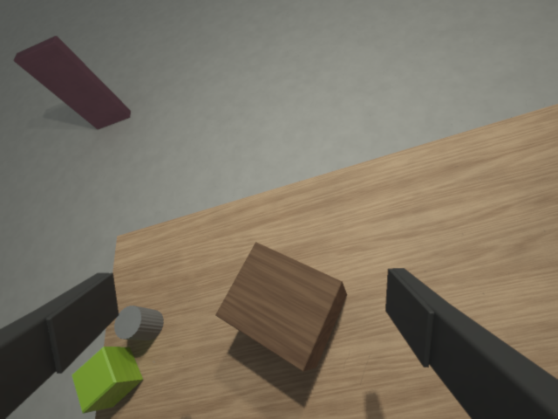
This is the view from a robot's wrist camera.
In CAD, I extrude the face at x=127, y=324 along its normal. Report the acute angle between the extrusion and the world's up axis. Roughly 0°
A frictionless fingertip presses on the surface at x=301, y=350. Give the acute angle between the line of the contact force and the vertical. Roughly 0°
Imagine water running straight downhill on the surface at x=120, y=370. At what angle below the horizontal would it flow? Roughly 90°
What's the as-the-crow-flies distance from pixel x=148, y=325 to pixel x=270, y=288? Roughly 11 cm
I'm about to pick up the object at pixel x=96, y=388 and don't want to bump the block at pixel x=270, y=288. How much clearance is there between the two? Roughly 9 cm
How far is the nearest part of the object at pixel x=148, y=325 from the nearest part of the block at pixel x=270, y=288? Roughly 7 cm
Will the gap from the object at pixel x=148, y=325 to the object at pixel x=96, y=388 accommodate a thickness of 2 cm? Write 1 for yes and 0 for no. 0
